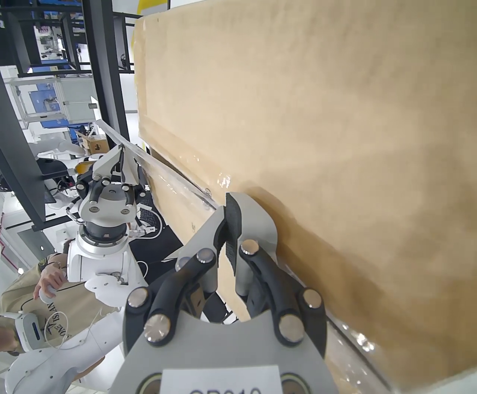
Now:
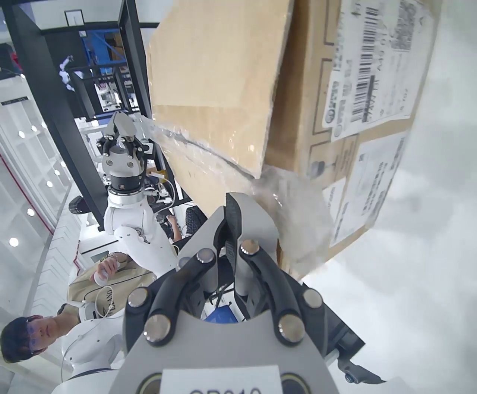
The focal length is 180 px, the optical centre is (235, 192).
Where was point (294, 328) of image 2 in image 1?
on the gripper
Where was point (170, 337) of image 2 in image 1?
on the gripper
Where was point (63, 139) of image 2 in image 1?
out of view
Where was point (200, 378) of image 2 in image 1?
on the gripper
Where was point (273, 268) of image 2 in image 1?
on the gripper
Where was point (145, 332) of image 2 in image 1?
on the gripper
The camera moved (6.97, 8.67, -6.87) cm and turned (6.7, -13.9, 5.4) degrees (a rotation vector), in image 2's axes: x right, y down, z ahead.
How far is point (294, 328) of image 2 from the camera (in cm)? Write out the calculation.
Match in image 1: it moves with the camera, so can't triangulate
Depth ≈ 5.4 cm
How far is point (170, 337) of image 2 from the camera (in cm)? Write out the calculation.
Match in image 1: it moves with the camera, so can't triangulate
Depth ≈ 5.3 cm
